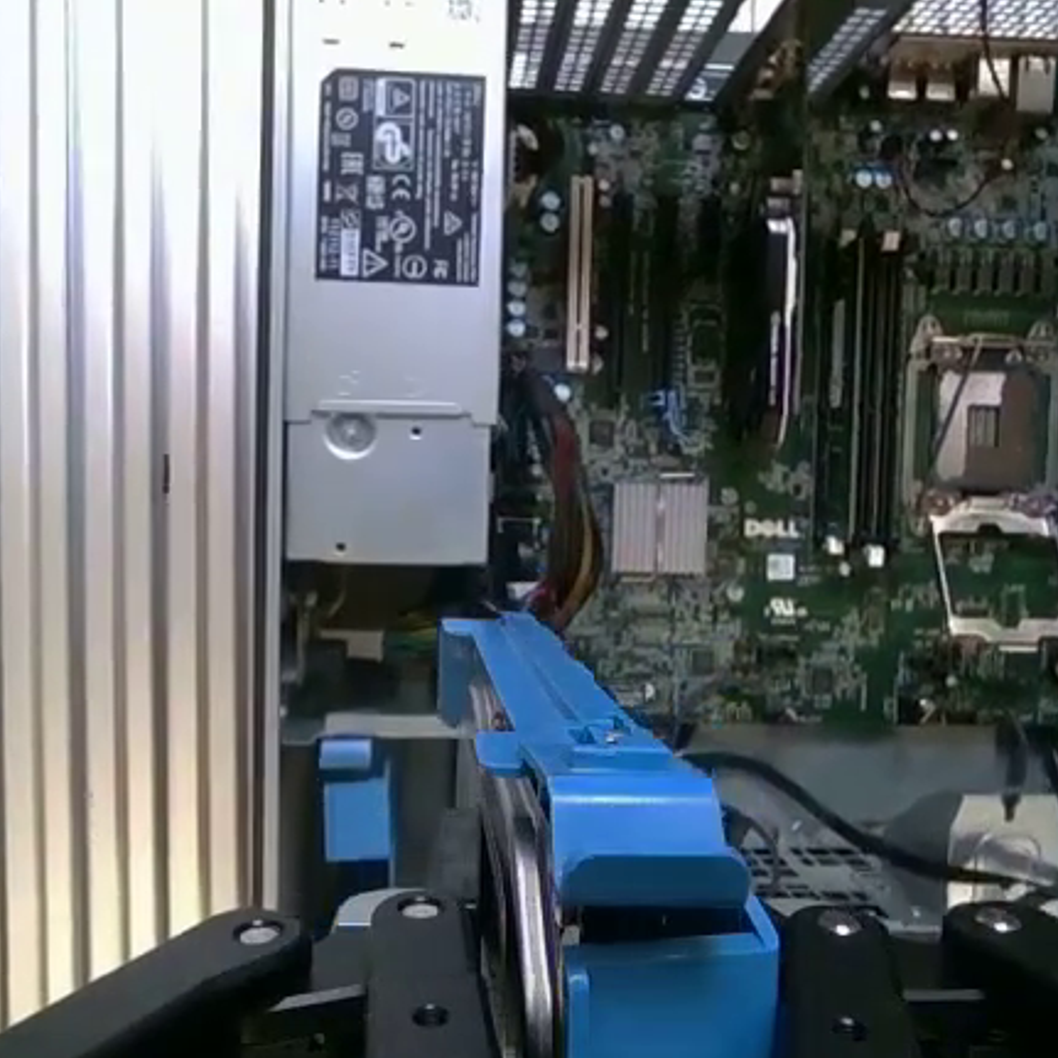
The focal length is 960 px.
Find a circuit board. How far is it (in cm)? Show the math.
Position in the image: (811, 610)
Endpoints: (829, 719), (839, 111)
Size in pixels = √((839 - 829)² + (719 - 111)²) = 608 px
Physical size ≈ 28.5 cm
Depth = focal length · physical size / size in pixels = 960 · 28.5 / 608 = 45.0 cm
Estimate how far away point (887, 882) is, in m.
0.419
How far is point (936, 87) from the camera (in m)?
0.426
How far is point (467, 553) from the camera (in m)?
0.300
